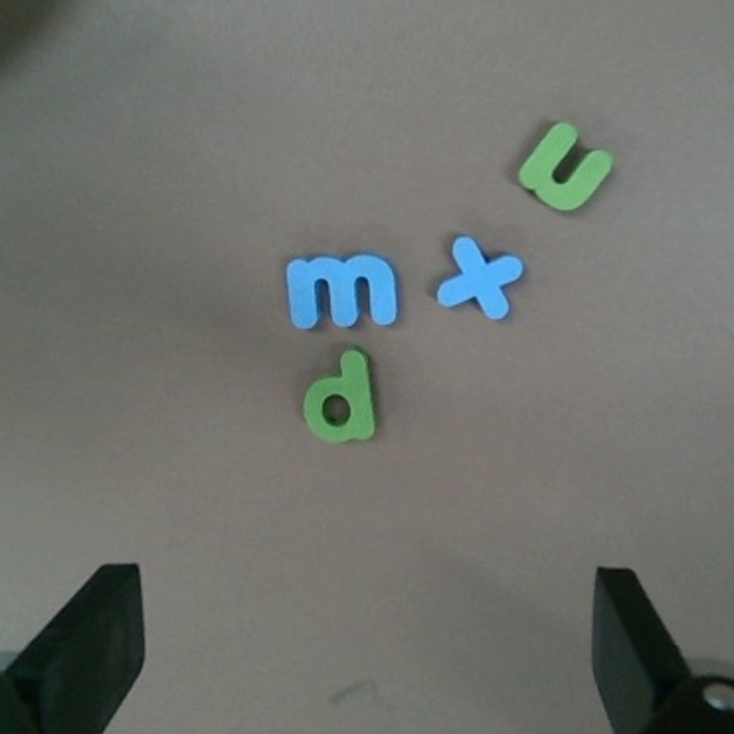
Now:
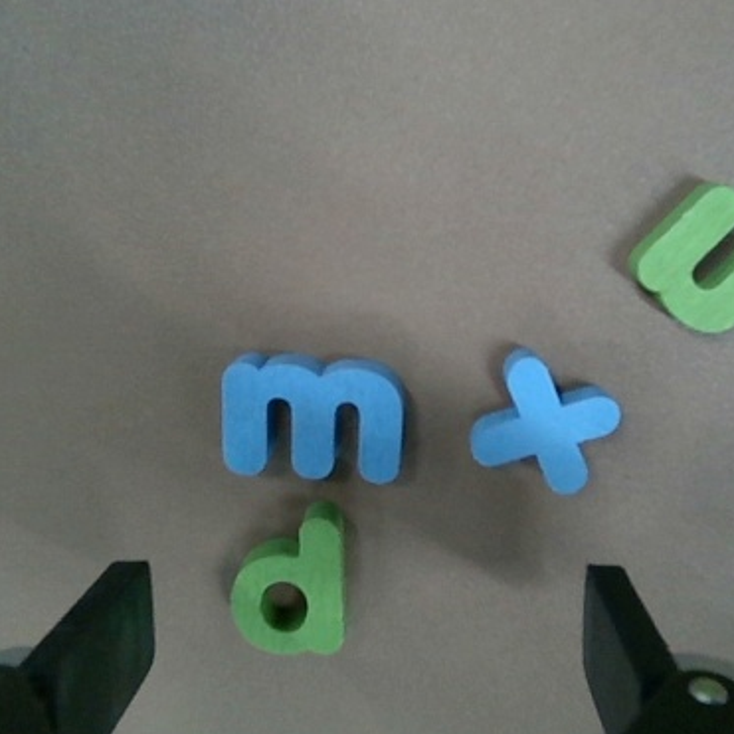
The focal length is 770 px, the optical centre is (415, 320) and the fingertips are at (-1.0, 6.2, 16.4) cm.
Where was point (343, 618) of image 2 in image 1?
[373, 413]
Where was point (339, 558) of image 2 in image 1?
[366, 375]
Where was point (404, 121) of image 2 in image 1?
[377, 108]
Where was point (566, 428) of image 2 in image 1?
[492, 278]
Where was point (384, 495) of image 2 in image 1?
[389, 331]
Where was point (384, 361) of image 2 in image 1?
[381, 250]
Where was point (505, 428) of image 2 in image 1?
[455, 282]
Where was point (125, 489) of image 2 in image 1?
[234, 349]
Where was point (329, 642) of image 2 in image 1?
[365, 430]
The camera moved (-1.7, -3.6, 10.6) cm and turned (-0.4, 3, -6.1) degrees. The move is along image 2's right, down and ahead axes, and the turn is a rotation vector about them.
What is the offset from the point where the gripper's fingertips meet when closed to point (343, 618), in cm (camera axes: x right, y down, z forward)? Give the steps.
Same point in image 1: (373, 413)
Lens distortion: small
Corrected for the turn = (373, 413) rotated by (0.4, -3, 6.1) degrees = (323, 401)
Parallax in y = 401 - 618 = -217 px
Pixels from centre = 401 - 320 = 81 px
Depth = (focal length × move down - pixels from centre × move ahead) / parallax = (770 × (-3.6) - 81 × 10.6) / (-217) = (-2772 - 858.6) / (-217) = -3630.6 / (-217) = 16.7 cm
Right of the camera = (x - centre x) × depth / focal length = (343 - 415) × 16.7 / 770 = -1.6 cm
Down from the camera = (y - centre y) × depth / focal length = (618 - 320) × 16.7 / 770 = 6.5 cm
From the fingertips = (right, down, depth) - fingertips = (-1.6, 6.5, 16.7) - (-1.0, 6.2, 16.4) = (-0.6, 0.3, 0.3) cm
Is that point where the fingertips would close? yes
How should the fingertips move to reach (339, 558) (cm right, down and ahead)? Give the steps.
Same point in image 1: (366, 375)
Lens distortion: small
Corrected for the turn = (366, 375) rotated by (0.4, -3, 6.1) degrees = (320, 362)
Parallax in y = 362 - 558 = -196 px
Pixels from centre = 362 - 320 = 42 px
Depth = (focal length × move down - pixels from centre × move ahead) / parallax = (770 × (-3.6) - 42 × 10.6) / (-196) = (-2772 - 445.2) / (-196) = -3217.2 / (-196) = 16.4 cm
Right of the camera = (x - centre x) × depth / focal length = (339 - 415) × 16.4 / 770 = -1.6 cm
Down from the camera = (y - centre y) × depth / focal length = (558 - 320) × 16.4 / 770 = 5.1 cm
From the fingertips = (right, down, depth) - fingertips = (-1.6, 5.1, 16.4) - (-1.0, 6.2, 16.4) = (-0.6, -1.1, 0.0) cm
Is that point where the fingertips would close? maybe
